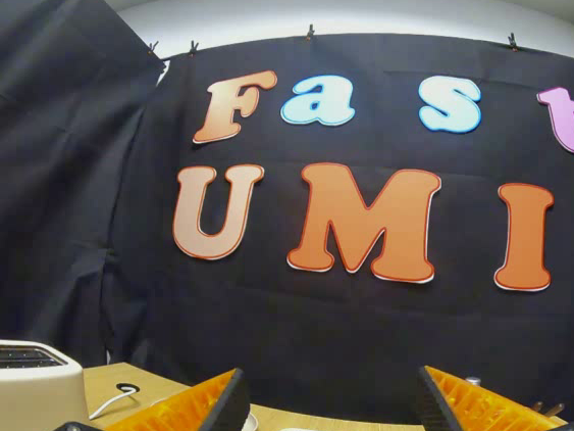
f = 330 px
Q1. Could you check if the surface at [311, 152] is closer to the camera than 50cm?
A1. no

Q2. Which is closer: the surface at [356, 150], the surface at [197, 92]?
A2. the surface at [356, 150]

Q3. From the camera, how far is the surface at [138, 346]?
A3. ~101cm

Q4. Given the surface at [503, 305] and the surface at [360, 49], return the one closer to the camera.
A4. the surface at [503, 305]

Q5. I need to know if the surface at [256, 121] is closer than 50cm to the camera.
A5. no

